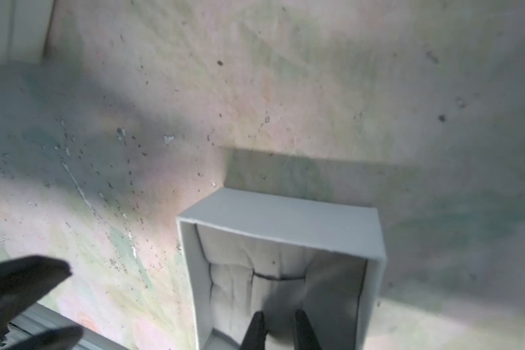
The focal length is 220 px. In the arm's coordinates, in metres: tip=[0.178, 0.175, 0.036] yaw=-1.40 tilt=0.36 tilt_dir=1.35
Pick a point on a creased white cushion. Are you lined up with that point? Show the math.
Creased white cushion: pixel (235, 279)
Spot straight below the gripper: (275, 320)
Error right in the image ≈ -0.020 m
Error up in the image ≈ 0.012 m
Image right, in the arm's axes = (cos(yaw), sin(yaw)) = (cos(-1.40), sin(-1.40)) = (0.170, -0.985)
Image up, in the arm's axes = (-sin(yaw), cos(yaw)) = (0.985, 0.170)
Move = error right × image right + error up × image up = -0.020 × (0.170, -0.985) + 0.012 × (0.985, 0.170) = (0.008, 0.022) m
Target = tip + move = (0.178, 0.175) + (0.008, 0.022) = (0.186, 0.197) m
Distance to move = √(0.008² + 0.022²) = 0.023 m
Lined up (within 0.02 m)? 0.023 ≥ 0.02, so no
